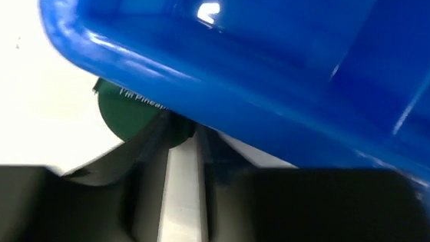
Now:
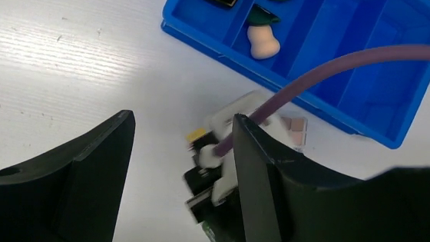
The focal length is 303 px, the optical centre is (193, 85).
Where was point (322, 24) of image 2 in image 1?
out of view
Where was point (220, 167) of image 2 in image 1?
moved
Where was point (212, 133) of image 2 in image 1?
moved
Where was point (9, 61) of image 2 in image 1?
out of view
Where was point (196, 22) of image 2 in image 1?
out of view
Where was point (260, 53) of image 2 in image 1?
out of view
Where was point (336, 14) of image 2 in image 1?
out of view
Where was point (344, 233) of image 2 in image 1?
on the gripper
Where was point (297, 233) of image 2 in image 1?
on the gripper
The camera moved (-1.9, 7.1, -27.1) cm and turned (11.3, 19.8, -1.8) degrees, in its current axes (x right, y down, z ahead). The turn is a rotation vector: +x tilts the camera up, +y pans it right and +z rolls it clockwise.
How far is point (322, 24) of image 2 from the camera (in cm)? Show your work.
Same point in image 1: out of view, so can't triangulate
Depth by eye ≈ 44.7 cm
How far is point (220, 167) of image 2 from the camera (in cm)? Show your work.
Same point in image 1: it moved, so can't triangulate
Depth by eye ≈ 18.4 cm
